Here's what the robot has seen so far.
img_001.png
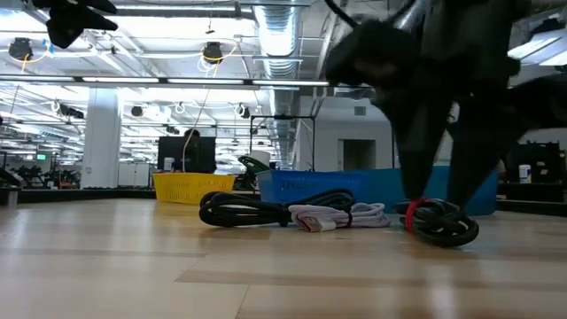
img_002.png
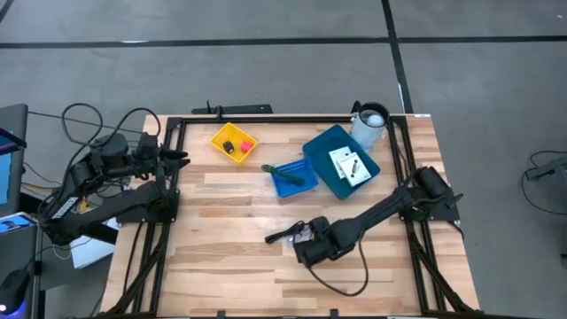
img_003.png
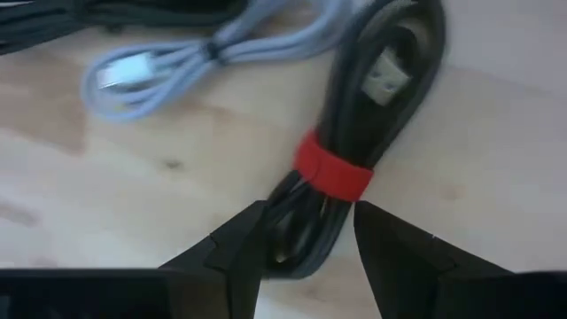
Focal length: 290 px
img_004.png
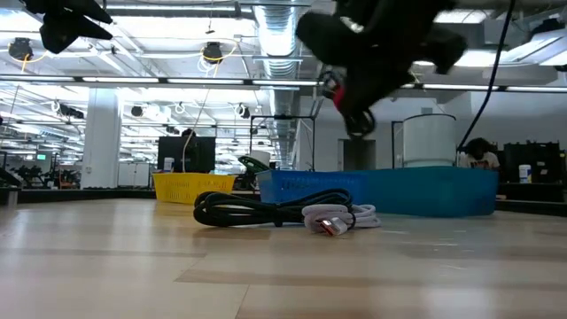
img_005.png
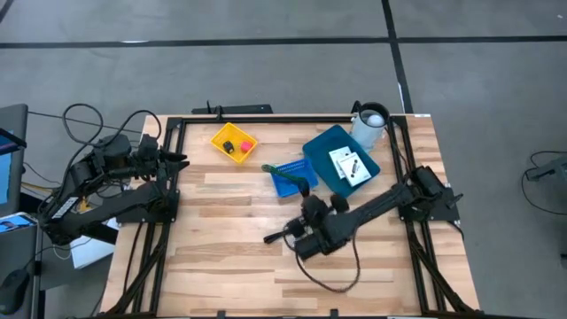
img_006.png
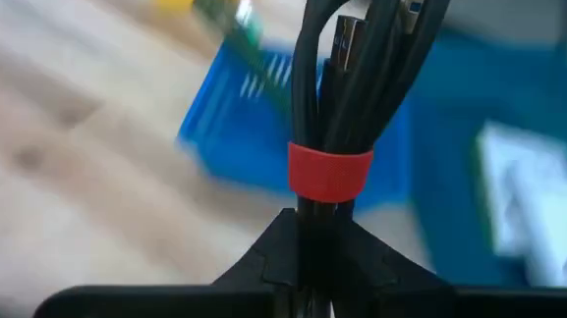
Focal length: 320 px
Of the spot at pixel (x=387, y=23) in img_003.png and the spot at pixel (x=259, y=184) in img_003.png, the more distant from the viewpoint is the spot at pixel (x=259, y=184) in img_003.png.
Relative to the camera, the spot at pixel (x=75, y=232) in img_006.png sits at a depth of 214 mm.
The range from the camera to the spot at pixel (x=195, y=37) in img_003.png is 120 mm.
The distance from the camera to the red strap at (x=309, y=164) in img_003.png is 111 mm.
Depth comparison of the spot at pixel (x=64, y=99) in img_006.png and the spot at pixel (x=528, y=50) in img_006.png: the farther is the spot at pixel (x=528, y=50) in img_006.png.
